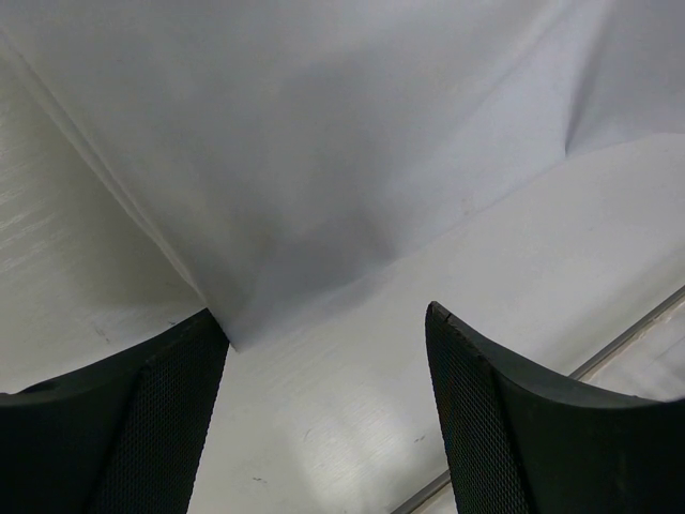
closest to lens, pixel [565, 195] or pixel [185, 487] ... Pixel [185, 487]
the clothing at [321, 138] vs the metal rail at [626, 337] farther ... The metal rail
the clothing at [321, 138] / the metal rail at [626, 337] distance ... 374 mm
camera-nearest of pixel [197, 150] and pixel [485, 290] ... Pixel [197, 150]
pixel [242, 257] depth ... 143 mm
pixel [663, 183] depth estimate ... 260 mm
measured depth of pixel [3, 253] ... 113 mm
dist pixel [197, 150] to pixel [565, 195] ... 186 mm
